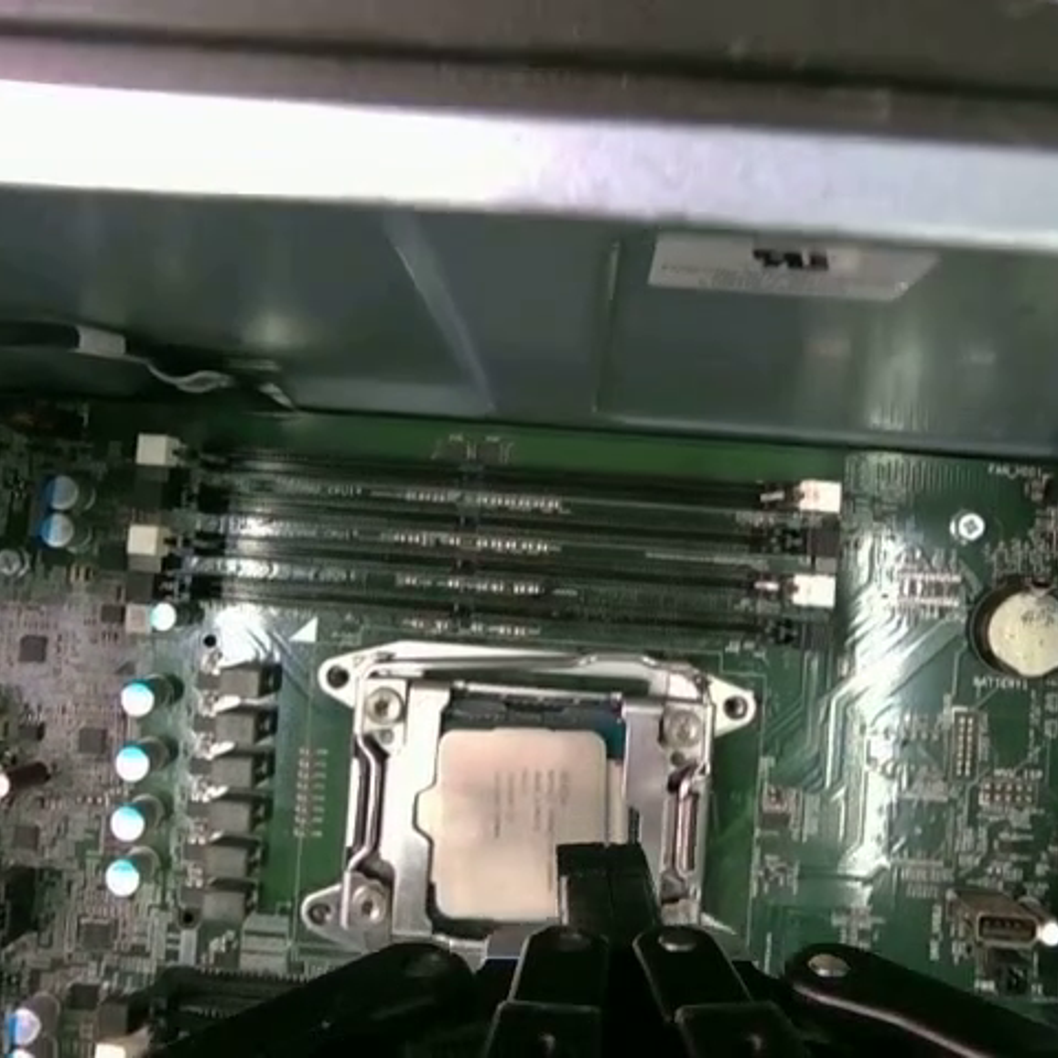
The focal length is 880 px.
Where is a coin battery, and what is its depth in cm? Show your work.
Position in the image: (1023, 627)
Edge pixels: (987, 665), (1054, 598)
Size in the image = √((1054 - 987)² + (665 - 598)²) = 95 px
Physical size ≈ 2.2 cm
Depth = focal length · physical size / size in the image = 880 · 2.2 / 95 = 20.4 cm
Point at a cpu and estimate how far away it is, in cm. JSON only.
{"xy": [510, 821], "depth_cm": 19.8}
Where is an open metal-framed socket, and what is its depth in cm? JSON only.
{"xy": [369, 759], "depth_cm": 20.2}
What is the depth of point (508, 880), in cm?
19.7
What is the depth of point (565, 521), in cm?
20.7
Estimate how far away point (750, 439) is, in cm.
20.4
